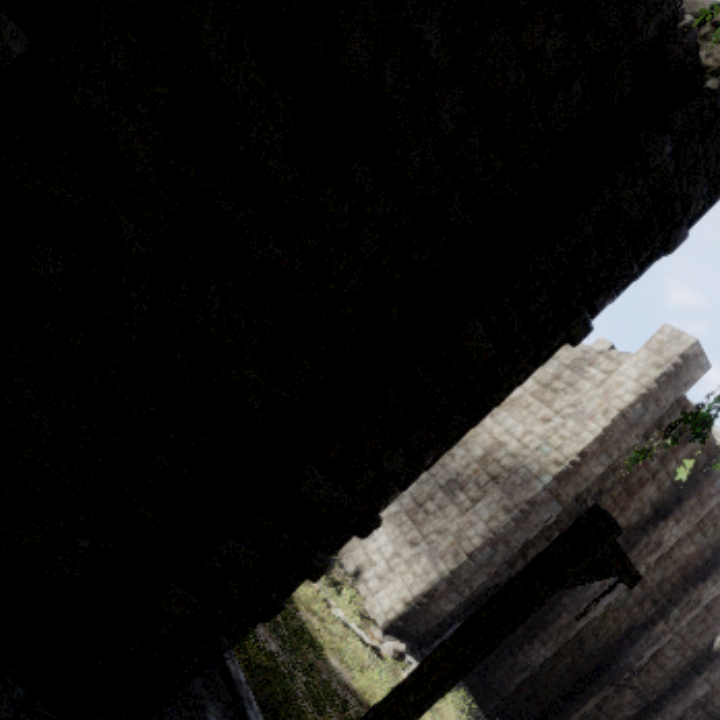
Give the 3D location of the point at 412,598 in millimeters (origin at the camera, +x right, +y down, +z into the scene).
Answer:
(1572, 7036, 18606)

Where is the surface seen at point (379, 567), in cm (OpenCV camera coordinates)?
(68, 679, 2069)

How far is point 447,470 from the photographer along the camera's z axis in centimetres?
2181

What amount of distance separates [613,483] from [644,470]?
116 centimetres

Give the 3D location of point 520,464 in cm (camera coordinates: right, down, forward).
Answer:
(499, 334, 1998)

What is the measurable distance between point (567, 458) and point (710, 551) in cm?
898

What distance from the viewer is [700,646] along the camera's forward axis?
25.1 meters

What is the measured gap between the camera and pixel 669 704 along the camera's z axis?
25.3 meters

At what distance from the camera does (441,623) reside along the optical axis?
19684 mm

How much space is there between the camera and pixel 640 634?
22999 millimetres

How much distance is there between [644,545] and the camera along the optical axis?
68.6 ft

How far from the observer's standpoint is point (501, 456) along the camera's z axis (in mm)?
20718

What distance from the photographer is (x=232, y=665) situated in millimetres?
8514

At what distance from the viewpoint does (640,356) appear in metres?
19.3
